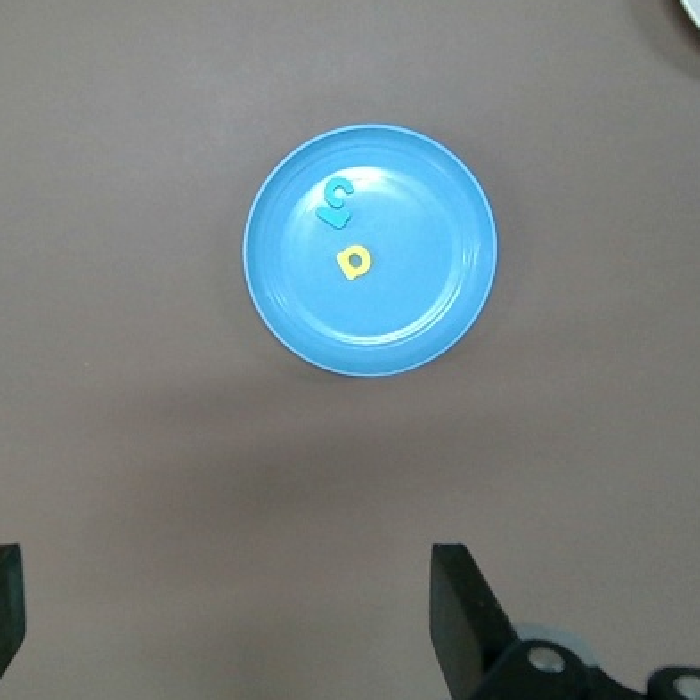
1. Give your best guess for how wide the blue plate @ (371, 232) is.
(1) 76 cm
(2) 39 cm
(3) 20 cm
(3)
2. What's the distance to the blue plate @ (371, 232) from the camera position?
(1) 56 cm
(2) 99 cm
(3) 312 cm
(4) 176 cm
(1)
